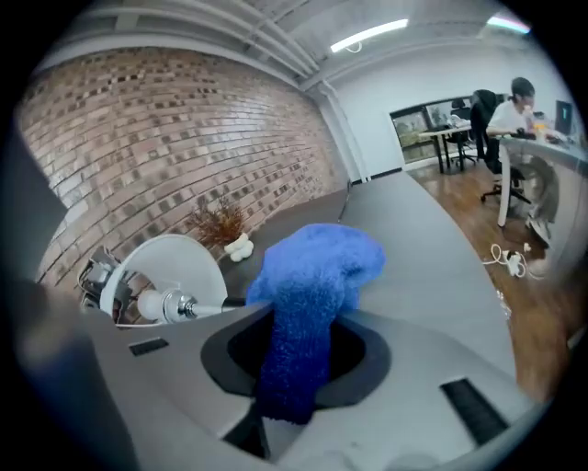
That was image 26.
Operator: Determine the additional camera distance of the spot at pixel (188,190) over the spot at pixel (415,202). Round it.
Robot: Close to 25 centimeters.
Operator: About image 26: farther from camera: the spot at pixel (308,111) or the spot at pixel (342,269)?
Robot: That would be the spot at pixel (308,111).
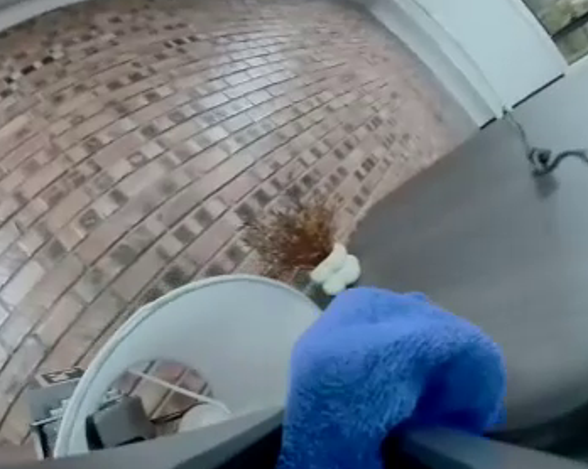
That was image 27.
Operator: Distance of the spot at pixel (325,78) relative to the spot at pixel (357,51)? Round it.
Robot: About 76 centimeters, straight-line.
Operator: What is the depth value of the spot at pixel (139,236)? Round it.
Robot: Approximately 56 centimeters.
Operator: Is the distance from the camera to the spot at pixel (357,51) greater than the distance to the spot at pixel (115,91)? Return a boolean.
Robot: true
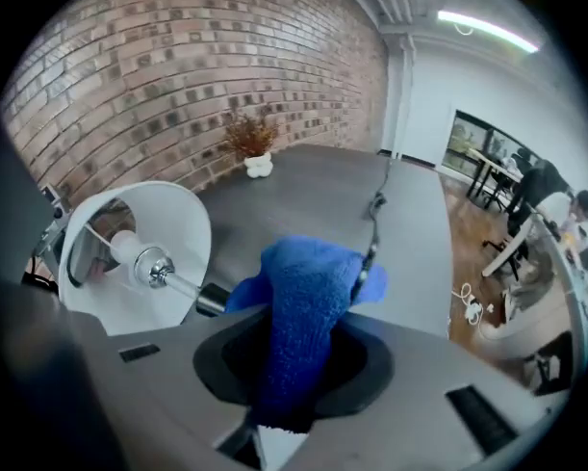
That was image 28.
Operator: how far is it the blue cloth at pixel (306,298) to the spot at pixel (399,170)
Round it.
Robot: About 67 centimeters apart.
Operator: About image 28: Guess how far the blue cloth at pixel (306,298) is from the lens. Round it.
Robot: Around 8 centimeters.
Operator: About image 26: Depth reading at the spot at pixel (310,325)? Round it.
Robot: Somewhere near 8 centimeters.
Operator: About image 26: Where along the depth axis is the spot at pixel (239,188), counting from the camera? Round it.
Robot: That's 77 centimeters.
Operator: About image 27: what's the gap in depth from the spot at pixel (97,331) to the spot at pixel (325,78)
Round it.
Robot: Roughly 83 centimeters.
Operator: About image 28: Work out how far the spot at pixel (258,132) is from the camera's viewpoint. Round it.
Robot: Close to 39 centimeters.
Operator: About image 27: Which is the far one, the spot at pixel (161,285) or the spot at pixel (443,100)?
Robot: the spot at pixel (443,100)
